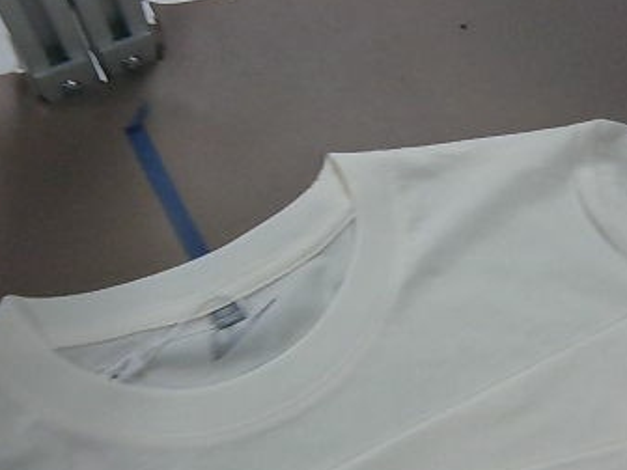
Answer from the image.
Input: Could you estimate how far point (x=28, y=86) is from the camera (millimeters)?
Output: Roughly 458 mm from the viewpoint.
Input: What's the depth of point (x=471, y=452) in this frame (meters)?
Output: Depth: 0.37 m.
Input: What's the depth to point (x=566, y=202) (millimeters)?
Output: Estimated at 422 mm.
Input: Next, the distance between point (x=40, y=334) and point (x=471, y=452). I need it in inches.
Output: They're about 8 in apart.
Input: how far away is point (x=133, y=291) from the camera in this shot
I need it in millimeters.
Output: 409 mm or so.
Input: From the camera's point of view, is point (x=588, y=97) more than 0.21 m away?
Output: yes
